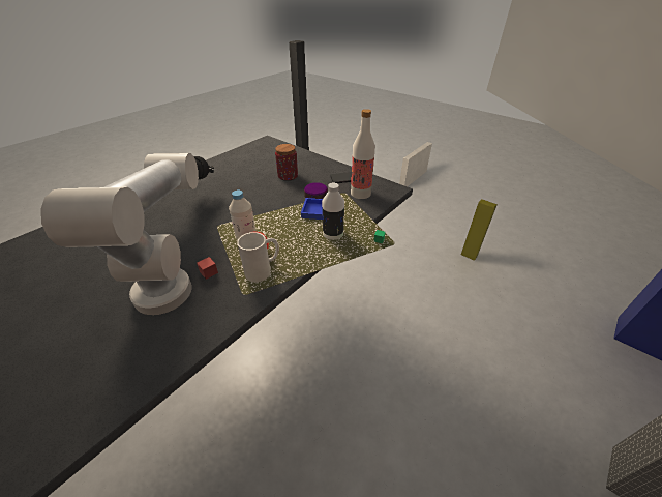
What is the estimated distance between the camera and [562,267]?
228.5 centimetres

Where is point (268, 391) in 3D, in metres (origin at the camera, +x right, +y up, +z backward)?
(-0.304, -0.697, -1.625)

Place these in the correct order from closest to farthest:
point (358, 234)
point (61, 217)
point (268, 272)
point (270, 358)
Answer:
1. point (61, 217)
2. point (268, 272)
3. point (358, 234)
4. point (270, 358)

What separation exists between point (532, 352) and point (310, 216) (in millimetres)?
1483

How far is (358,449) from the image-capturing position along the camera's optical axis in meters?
1.432

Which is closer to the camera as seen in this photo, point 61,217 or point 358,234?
point 61,217

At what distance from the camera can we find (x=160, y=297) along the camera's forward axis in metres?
0.815

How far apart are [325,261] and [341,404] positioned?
0.934m

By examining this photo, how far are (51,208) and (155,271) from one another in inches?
9.16

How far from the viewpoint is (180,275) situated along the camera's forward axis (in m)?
0.872

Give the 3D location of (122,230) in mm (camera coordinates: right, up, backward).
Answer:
(-371, 32, -595)

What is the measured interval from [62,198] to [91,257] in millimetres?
488

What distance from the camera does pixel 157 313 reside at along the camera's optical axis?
0.812 metres

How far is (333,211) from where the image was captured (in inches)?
38.17

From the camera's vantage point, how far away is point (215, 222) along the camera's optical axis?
3.644 feet

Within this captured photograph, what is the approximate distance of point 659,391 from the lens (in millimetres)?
1626

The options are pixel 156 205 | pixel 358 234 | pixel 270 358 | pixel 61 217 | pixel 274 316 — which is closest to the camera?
pixel 61 217

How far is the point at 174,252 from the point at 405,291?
5.213 feet

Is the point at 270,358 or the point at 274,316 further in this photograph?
the point at 274,316

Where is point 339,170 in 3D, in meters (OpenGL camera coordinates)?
(0.036, 0.324, -1.386)

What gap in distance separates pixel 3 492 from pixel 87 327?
326 millimetres

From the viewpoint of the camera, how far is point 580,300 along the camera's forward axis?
206.2 cm
